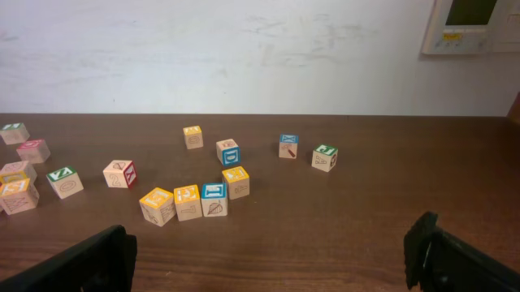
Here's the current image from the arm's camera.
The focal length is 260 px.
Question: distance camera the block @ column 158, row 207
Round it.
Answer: 31 centimeters

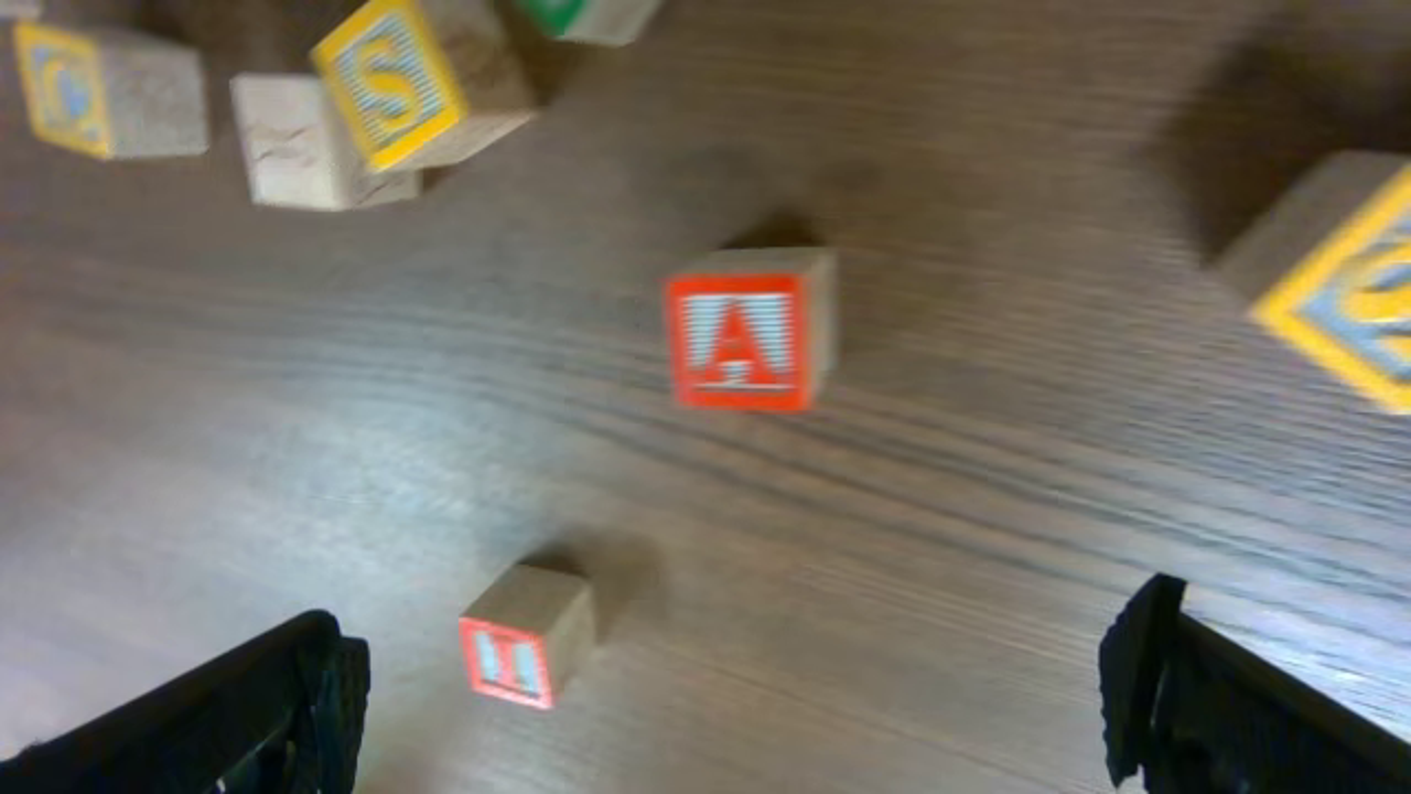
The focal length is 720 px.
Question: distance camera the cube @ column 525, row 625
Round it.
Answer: 21 centimeters

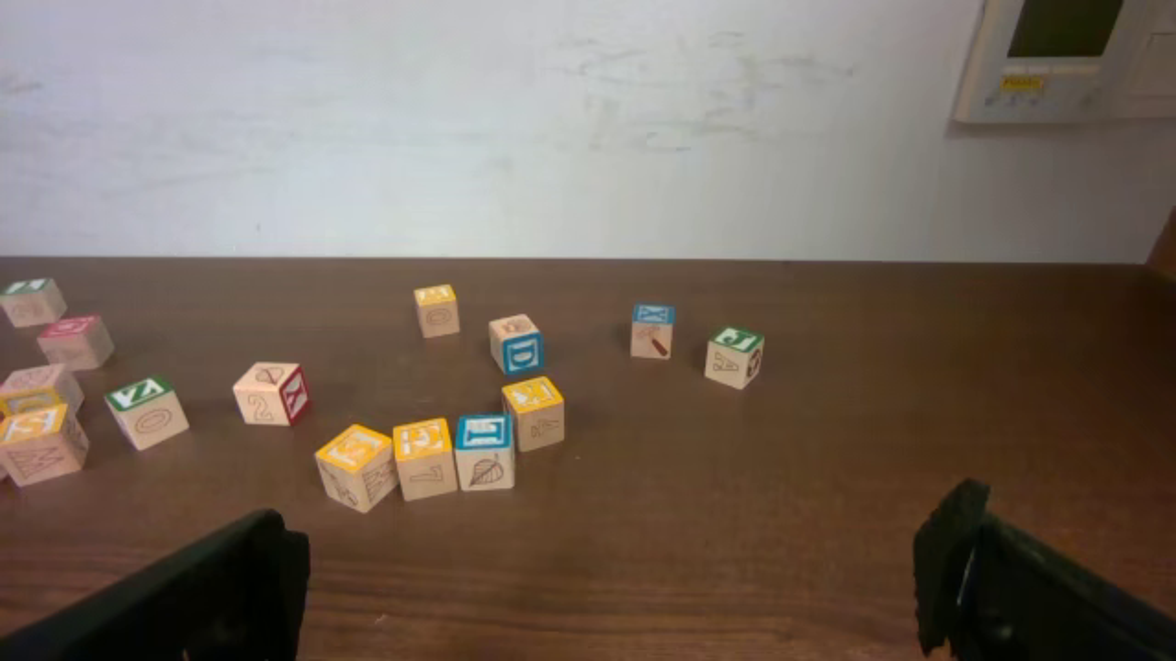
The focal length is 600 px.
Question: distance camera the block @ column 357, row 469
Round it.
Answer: 31 centimeters

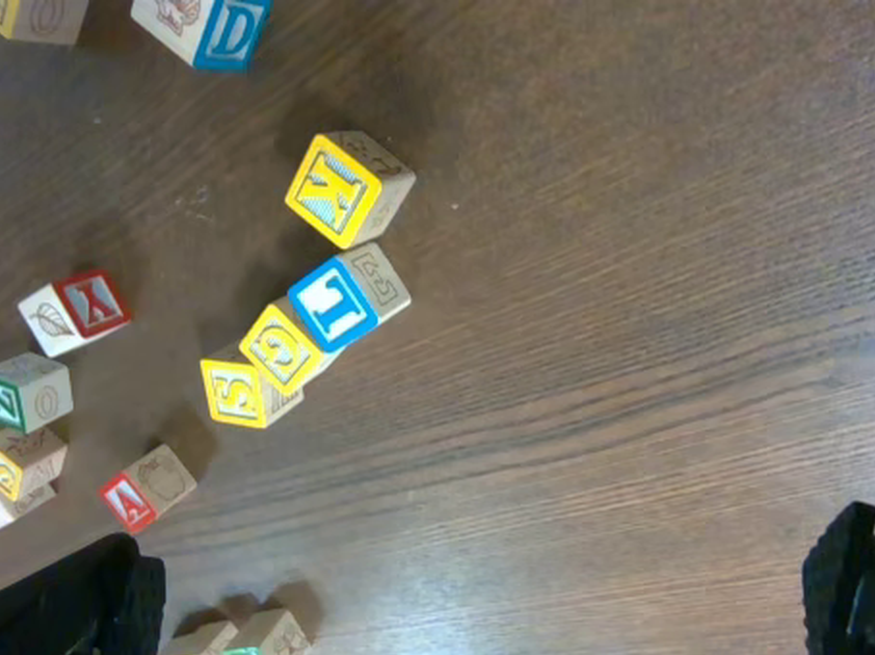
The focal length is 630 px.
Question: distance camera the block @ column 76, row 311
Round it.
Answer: 30 centimeters

